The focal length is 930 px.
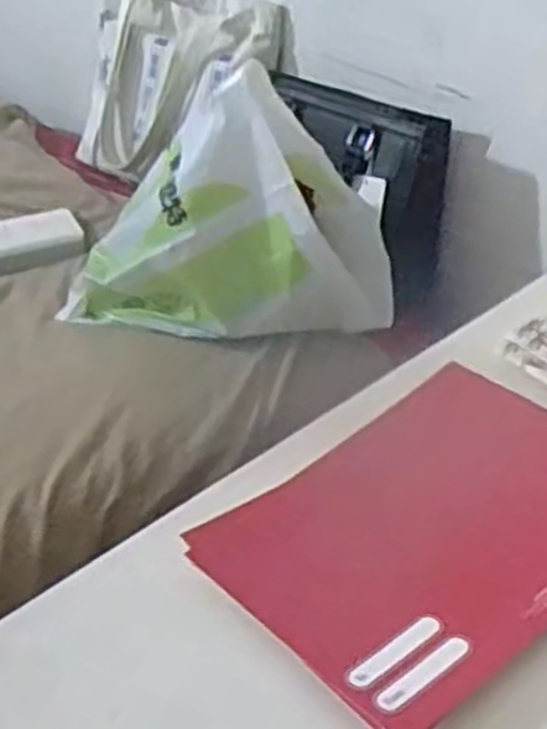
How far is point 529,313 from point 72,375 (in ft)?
1.37

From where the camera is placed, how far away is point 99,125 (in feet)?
4.29

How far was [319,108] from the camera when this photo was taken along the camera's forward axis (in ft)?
3.40

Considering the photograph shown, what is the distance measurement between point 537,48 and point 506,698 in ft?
2.30

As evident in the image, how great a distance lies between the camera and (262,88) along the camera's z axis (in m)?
0.86

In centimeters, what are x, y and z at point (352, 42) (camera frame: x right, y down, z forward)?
(8.8, -36.0, 111.1)

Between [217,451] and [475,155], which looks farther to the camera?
[475,155]

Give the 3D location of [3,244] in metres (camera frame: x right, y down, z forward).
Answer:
(-0.319, -0.140, 1.111)

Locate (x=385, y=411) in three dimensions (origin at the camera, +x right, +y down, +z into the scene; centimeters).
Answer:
(7.9, 3.4, 65.8)

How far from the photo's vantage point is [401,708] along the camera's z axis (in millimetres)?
452

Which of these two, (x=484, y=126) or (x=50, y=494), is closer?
(x=50, y=494)

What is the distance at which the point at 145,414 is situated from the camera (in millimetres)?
848

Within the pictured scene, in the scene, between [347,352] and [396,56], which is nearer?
[347,352]

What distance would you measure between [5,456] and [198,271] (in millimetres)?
263

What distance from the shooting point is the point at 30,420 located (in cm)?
82.2

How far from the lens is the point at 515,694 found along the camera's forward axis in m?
0.47

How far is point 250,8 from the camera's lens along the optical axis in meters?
1.17

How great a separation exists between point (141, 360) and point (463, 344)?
0.34 m

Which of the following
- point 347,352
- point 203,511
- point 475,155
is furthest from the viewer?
point 475,155

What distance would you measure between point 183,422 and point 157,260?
176mm

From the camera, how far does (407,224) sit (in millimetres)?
1035

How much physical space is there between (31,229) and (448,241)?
0.49 metres

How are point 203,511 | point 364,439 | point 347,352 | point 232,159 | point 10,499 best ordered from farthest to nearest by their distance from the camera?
point 347,352
point 232,159
point 10,499
point 364,439
point 203,511
